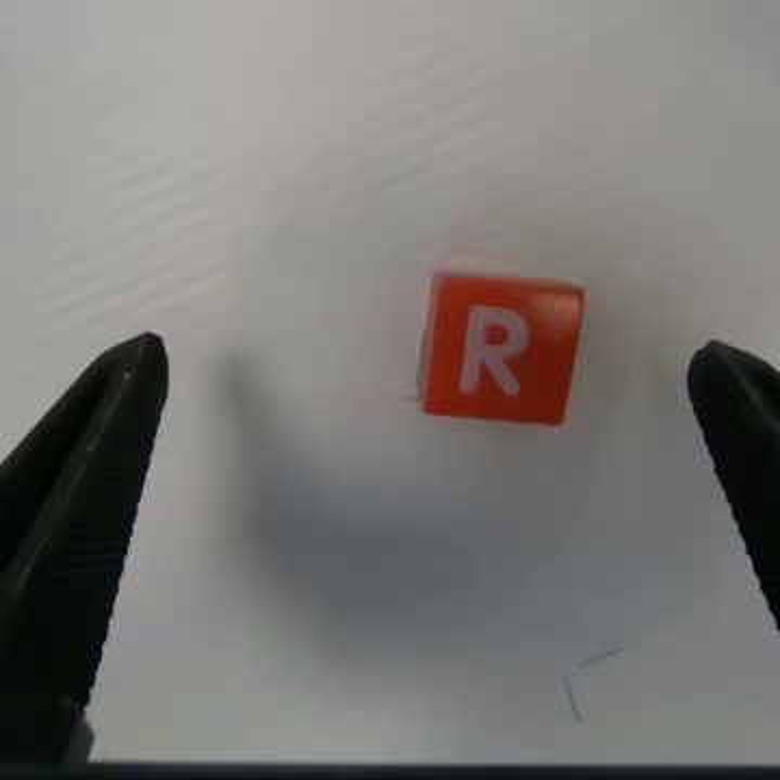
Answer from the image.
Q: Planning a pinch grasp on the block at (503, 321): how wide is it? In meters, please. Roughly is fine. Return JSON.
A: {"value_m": 0.03}
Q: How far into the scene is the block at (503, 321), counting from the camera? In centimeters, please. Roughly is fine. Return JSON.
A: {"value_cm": 14}
